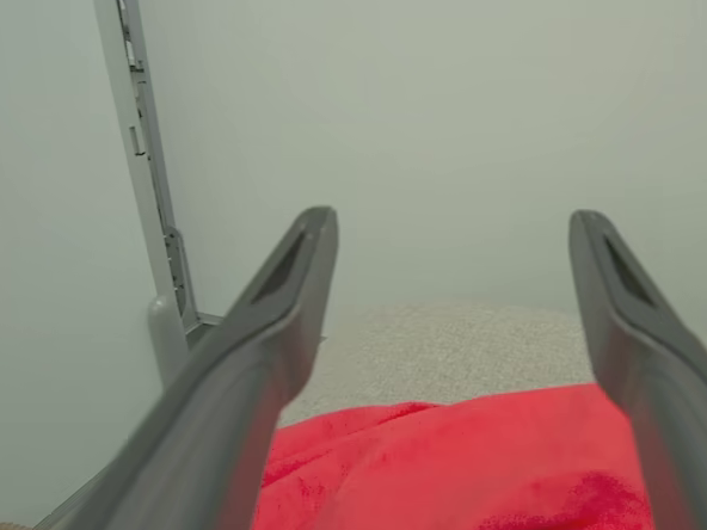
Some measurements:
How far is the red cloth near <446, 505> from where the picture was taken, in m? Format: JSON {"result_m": 0.21}
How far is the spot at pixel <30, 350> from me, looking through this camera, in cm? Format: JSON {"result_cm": 67}
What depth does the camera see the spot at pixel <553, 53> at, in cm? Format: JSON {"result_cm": 64}
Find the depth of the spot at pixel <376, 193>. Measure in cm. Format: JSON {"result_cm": 84}
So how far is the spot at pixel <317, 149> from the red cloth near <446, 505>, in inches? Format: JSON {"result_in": 27}
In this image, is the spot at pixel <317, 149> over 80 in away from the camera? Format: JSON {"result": false}
